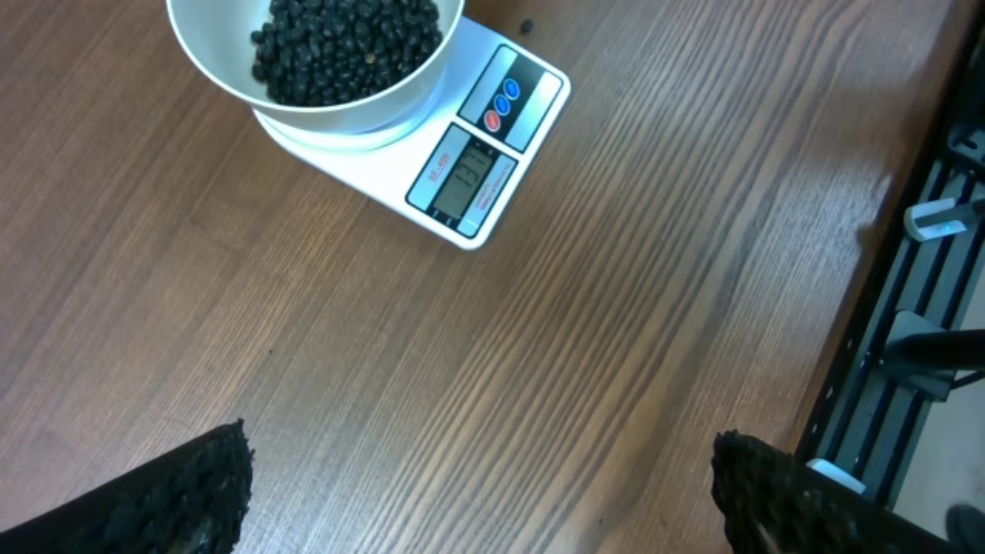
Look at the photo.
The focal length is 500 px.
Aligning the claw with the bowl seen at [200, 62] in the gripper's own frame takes 6.1 inches left and 2.4 inches up.
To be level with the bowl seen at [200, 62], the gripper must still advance 8.4 inches.
